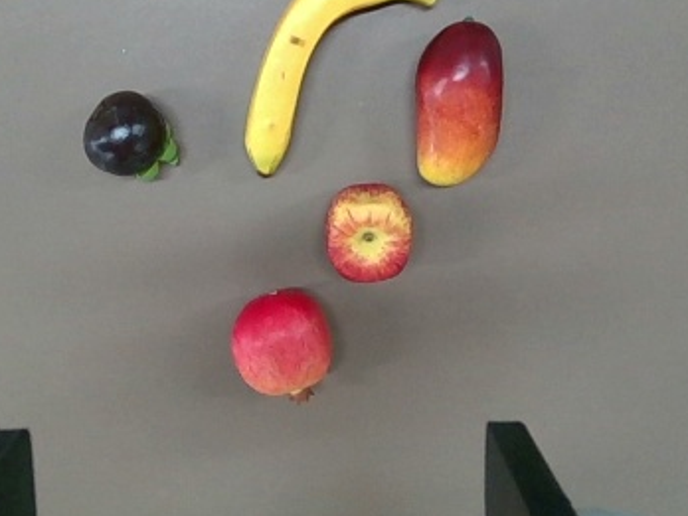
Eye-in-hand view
The estimated depth of the pomegranate from the camera is 0.556m.
The real width of the pomegranate is roughly 0.073m.
The span of the red apple @ (x=370, y=218) from edge to edge is 0.062m.
The range from the camera to the red apple @ (x=370, y=218) is 0.554m.
